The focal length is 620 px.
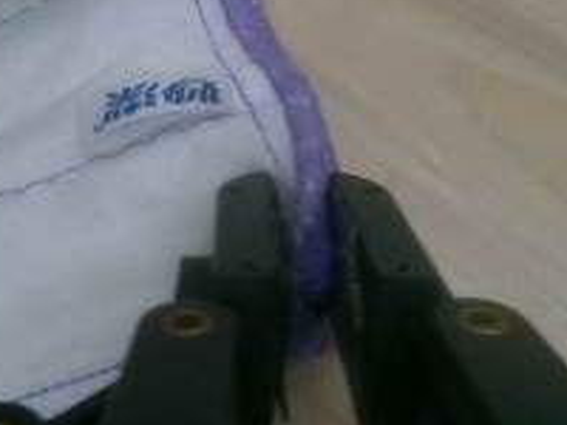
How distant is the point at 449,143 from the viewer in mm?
125

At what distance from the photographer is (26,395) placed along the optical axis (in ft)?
0.294

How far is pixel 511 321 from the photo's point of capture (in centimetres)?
6.8

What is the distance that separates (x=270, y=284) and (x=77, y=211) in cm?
4.1

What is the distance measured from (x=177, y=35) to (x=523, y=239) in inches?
2.96

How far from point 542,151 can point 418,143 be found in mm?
24

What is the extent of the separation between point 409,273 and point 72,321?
0.052 m

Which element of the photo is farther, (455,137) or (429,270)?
(455,137)

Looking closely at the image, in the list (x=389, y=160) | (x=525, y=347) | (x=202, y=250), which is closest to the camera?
(x=525, y=347)

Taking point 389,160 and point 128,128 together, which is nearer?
point 128,128

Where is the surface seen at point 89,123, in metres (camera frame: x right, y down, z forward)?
(-0.033, -0.015, 0.102)

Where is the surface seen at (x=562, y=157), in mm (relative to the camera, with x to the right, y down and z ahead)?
(54, -11, 124)

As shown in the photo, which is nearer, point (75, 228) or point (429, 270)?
point (429, 270)

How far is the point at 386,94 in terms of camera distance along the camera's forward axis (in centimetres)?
12.8

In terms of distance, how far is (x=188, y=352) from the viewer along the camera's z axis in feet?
0.202

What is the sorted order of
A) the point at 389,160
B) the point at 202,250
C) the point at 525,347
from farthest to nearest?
the point at 389,160
the point at 202,250
the point at 525,347

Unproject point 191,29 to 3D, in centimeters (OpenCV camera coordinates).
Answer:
(-1.7, -3.3, 11.0)

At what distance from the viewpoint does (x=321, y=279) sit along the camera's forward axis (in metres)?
0.090

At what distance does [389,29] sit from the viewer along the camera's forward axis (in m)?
0.132

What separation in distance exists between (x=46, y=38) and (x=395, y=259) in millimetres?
81

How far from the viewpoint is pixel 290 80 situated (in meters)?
0.106

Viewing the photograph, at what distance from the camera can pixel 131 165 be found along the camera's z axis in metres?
0.098
